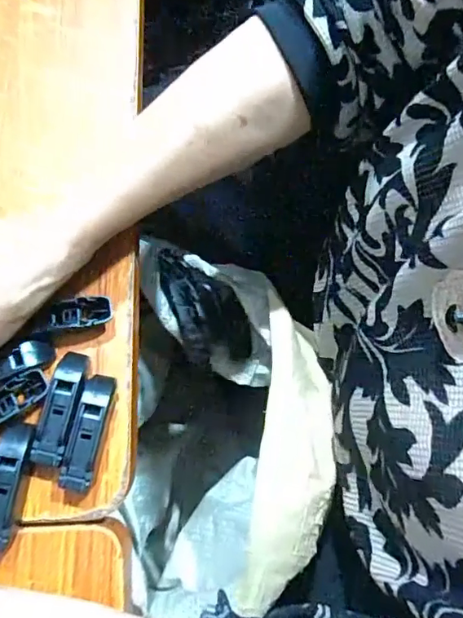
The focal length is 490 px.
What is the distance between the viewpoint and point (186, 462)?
528 millimetres

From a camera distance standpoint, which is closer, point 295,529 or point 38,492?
point 38,492

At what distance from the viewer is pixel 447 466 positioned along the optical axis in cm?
21.0

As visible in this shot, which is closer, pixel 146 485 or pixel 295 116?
pixel 295 116

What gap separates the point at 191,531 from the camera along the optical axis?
1.360 ft

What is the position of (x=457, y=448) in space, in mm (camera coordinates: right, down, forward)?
(89, 53, 208)

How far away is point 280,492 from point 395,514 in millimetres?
76

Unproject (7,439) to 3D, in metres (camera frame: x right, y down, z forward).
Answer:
(-0.114, 0.065, 0.255)

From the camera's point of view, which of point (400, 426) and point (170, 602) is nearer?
point (400, 426)

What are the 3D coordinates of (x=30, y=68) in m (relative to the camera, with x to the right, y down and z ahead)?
(-0.141, -0.168, 0.316)

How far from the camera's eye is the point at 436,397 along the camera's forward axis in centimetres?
22.3

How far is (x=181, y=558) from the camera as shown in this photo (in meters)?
0.41

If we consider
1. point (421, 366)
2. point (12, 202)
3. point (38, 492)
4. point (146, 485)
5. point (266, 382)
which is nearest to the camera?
point (421, 366)

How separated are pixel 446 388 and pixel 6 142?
0.29 metres

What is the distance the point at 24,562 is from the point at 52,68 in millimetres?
300

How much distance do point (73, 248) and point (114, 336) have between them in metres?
0.07

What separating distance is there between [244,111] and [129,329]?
0.14 m

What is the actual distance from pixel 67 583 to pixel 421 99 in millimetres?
289

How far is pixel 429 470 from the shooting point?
219mm

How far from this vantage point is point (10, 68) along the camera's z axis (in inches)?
12.37

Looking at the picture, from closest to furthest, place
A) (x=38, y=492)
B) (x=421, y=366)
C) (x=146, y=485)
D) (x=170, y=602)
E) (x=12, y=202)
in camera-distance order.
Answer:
(x=421, y=366) < (x=38, y=492) < (x=12, y=202) < (x=170, y=602) < (x=146, y=485)

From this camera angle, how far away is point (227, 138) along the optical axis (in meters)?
0.26

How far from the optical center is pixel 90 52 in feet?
1.05
